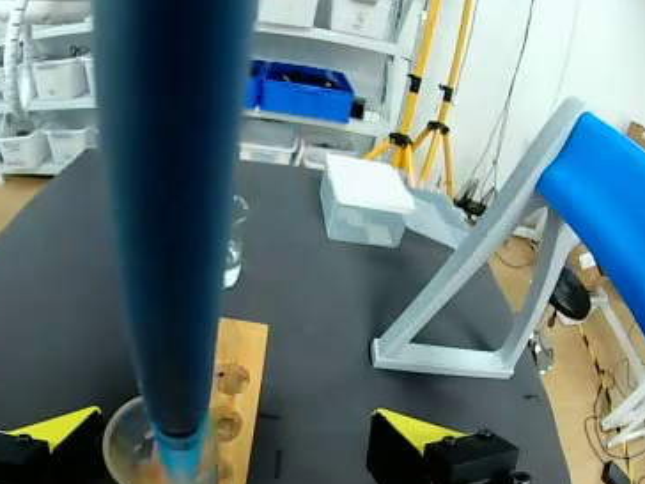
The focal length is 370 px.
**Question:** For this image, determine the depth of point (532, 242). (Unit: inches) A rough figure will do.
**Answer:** approx. 97 inches

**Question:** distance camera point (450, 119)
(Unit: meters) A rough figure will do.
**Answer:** approx. 2.23 meters

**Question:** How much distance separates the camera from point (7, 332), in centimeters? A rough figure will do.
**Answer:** approx. 25 centimeters

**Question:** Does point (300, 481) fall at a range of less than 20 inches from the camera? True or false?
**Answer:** true

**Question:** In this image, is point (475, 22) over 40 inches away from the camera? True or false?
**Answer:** true

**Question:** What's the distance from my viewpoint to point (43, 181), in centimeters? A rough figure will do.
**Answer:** approx. 183 centimeters

